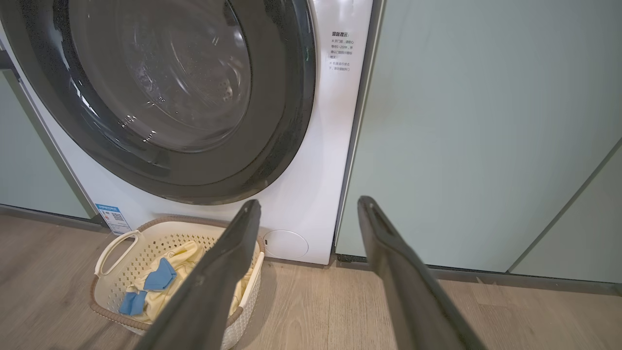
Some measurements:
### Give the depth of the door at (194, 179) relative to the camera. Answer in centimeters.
approx. 42.9 centimeters

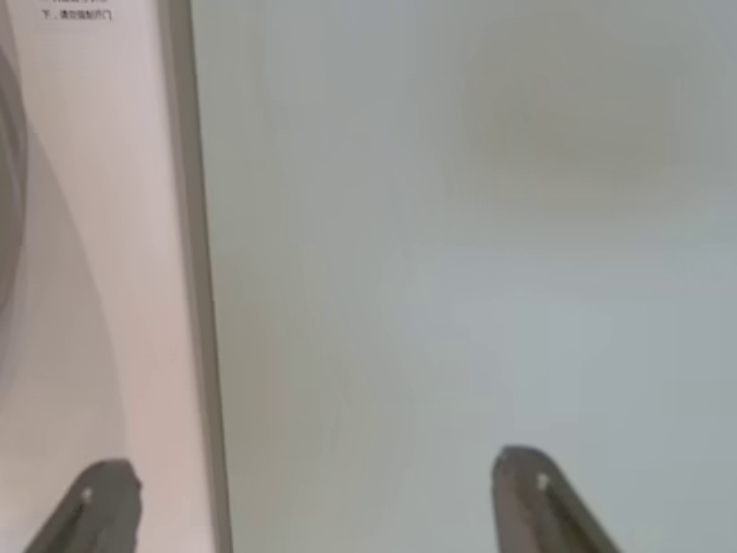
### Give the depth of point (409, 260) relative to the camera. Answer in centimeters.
approx. 37.9 centimeters

